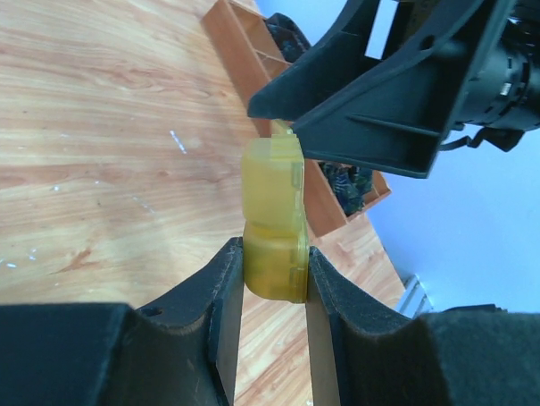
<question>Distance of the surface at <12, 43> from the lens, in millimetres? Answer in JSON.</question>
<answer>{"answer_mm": 259}</answer>
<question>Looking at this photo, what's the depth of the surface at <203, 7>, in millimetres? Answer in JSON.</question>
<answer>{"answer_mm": 525}</answer>
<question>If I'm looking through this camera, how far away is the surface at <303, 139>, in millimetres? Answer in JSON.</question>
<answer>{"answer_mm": 168}</answer>
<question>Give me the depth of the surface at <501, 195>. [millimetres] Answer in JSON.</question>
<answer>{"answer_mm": 601}</answer>
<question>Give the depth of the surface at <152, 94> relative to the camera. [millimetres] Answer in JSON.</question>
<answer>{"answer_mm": 349}</answer>
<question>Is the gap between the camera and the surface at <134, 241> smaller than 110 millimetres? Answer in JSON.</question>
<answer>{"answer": false}</answer>
